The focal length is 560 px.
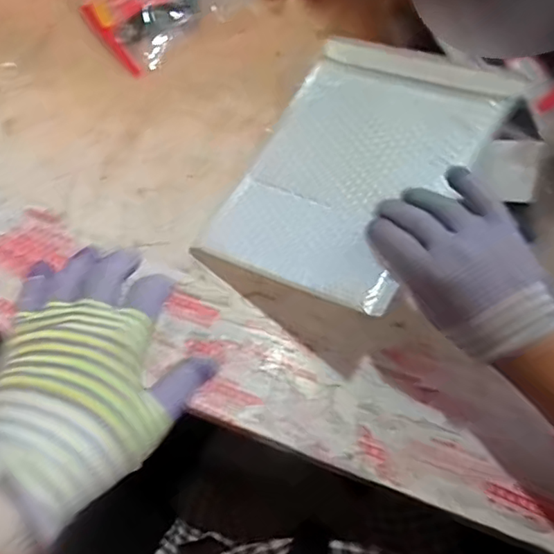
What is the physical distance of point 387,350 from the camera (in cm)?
50.7

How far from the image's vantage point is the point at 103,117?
23.48 inches

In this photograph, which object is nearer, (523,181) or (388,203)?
(388,203)

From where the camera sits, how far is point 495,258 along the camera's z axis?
1.453 ft

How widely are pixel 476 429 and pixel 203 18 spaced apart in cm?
52.2

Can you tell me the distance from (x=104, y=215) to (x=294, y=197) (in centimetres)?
18.8

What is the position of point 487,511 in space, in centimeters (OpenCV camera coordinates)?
(15.6, 18.0, 45.3)

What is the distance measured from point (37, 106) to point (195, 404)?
37.6 cm

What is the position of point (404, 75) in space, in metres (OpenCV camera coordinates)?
(0.121, -0.200, 0.598)

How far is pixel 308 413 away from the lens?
18.58 inches

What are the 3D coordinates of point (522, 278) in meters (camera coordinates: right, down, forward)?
(0.175, 0.002, 0.447)

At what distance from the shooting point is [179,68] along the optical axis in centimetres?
63.5

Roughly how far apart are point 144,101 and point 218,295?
9.98 inches

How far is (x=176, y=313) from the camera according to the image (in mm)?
498

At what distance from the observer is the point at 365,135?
56.5 cm

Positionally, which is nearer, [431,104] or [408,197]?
[408,197]

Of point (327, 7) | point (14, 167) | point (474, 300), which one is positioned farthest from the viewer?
point (327, 7)

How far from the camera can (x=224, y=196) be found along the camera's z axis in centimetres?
56.9

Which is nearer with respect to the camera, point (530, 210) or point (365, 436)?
point (365, 436)

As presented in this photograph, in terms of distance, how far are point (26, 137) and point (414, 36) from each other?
0.408 meters

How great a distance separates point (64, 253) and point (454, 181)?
34.7cm

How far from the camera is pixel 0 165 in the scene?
0.548 metres

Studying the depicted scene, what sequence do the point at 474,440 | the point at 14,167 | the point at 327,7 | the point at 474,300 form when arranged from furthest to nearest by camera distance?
the point at 327,7
the point at 14,167
the point at 474,440
the point at 474,300
